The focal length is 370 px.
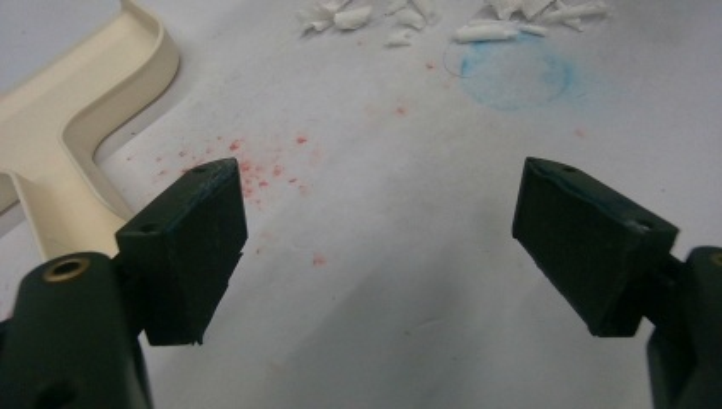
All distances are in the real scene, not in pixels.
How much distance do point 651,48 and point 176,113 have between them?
0.218 metres

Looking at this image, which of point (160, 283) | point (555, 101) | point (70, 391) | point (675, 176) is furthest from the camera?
point (555, 101)

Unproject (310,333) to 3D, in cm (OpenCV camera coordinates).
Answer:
(-1.6, 4.2, 12.0)

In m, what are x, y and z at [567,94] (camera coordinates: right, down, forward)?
(0.084, -0.044, 0.148)

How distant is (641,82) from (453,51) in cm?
7.6

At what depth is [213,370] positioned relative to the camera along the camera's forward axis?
0.392ft

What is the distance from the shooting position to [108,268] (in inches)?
2.59

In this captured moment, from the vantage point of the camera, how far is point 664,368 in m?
0.063

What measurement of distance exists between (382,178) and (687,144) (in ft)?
0.354

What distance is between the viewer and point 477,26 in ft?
0.572

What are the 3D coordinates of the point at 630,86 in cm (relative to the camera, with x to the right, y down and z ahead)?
(10.8, -4.7, 14.5)

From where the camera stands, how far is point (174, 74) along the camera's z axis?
20.1 cm

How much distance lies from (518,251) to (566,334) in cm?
2.8

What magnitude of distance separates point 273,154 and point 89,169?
0.260 feet

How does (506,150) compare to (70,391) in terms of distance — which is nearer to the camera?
(70,391)

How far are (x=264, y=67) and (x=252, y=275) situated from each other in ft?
0.373

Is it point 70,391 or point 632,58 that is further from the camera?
point 632,58

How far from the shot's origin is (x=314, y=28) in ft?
0.658

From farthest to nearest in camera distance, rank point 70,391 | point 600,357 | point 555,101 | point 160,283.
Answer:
point 555,101 > point 600,357 > point 160,283 > point 70,391

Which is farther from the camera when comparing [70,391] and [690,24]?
[690,24]

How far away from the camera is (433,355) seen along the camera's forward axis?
110 millimetres

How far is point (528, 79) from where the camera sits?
15.6cm

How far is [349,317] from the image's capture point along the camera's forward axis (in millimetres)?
120
